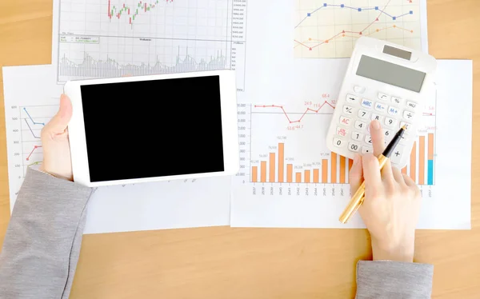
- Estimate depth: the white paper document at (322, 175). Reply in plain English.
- The white paper document at (322, 175) has a depth from the camera of 80.3cm.
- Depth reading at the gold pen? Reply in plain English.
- The range from the camera to the gold pen is 75.7cm.
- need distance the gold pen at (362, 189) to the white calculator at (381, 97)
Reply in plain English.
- distance from the gold pen at (362, 189) to the white calculator at (381, 97) is roughly 11.4cm
